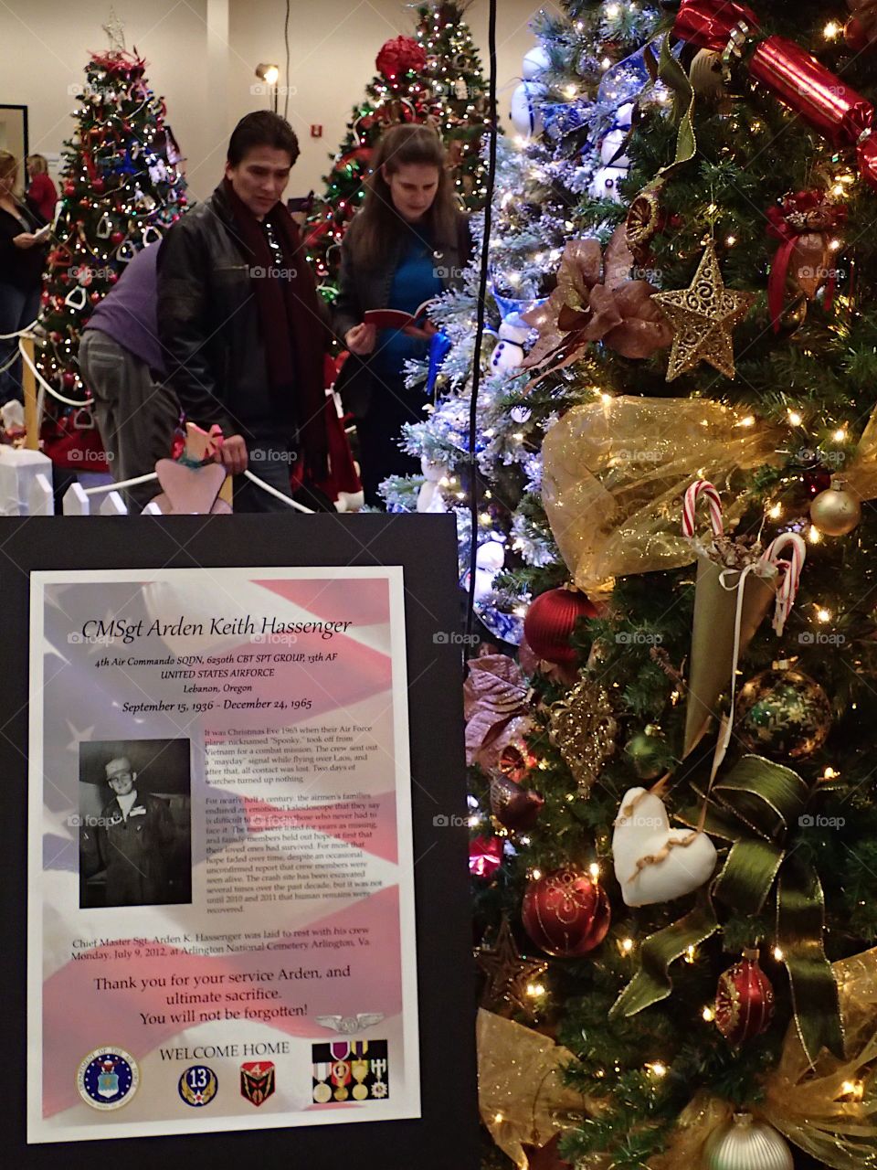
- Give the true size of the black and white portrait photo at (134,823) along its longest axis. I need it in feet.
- approx. 0.4 ft
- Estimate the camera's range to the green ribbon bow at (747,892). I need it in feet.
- approx. 4.6 ft
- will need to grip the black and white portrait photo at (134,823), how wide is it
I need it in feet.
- approx. 0.3 ft
